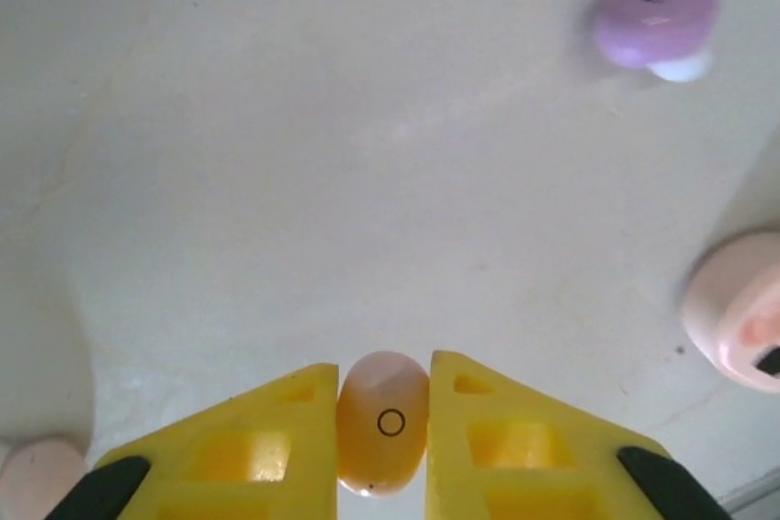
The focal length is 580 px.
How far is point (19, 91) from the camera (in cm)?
8.5
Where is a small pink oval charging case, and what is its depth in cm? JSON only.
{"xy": [764, 301], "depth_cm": 14.1}
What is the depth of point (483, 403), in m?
0.07
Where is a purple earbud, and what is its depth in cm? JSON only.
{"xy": [656, 20], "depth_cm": 9.7}
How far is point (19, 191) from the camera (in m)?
0.09
